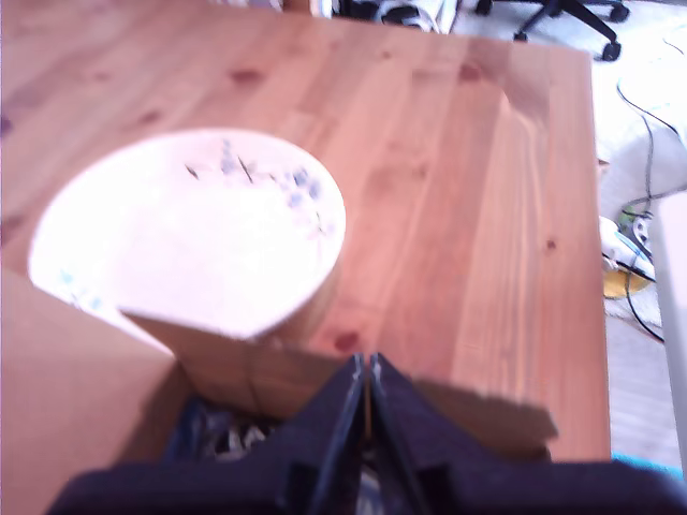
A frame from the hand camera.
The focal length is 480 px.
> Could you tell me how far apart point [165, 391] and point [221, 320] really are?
11.0 cm
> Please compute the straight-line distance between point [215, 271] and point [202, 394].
12.4 cm
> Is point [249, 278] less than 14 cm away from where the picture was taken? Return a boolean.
False
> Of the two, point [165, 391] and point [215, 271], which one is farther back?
Point [215, 271]
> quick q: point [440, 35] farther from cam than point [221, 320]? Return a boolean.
True
